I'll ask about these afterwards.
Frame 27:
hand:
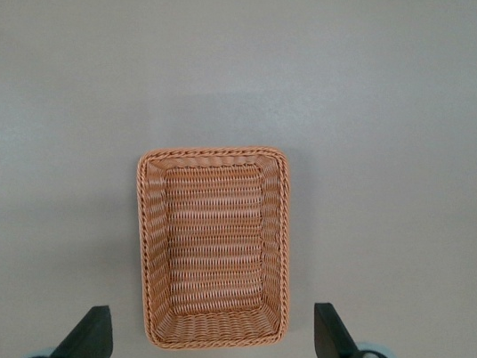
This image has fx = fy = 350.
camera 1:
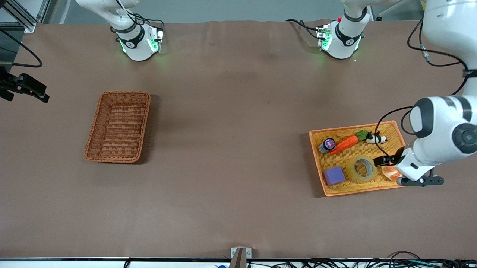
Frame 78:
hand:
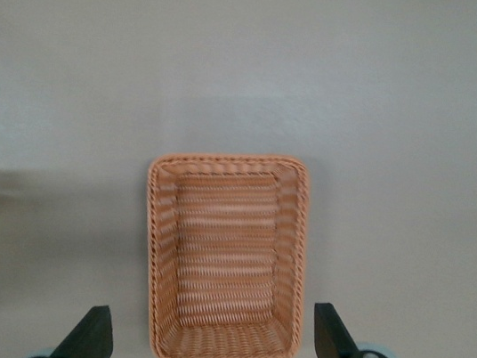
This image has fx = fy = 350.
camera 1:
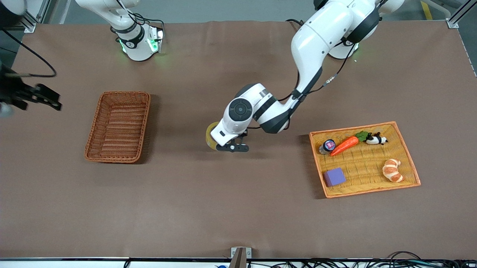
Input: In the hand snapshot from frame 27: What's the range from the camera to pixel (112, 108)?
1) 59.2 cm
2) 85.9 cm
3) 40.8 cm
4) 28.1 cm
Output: 1) 59.2 cm
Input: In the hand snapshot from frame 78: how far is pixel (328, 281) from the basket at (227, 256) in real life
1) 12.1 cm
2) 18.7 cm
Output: 2) 18.7 cm
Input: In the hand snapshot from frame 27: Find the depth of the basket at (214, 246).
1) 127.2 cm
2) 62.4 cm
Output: 2) 62.4 cm
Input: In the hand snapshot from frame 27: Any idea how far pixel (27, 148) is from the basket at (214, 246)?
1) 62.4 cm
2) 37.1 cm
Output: 2) 37.1 cm
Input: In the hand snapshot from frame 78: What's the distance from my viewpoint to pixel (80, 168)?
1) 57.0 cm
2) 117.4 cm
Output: 1) 57.0 cm
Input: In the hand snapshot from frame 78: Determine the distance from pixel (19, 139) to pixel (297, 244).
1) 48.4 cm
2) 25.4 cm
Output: 1) 48.4 cm
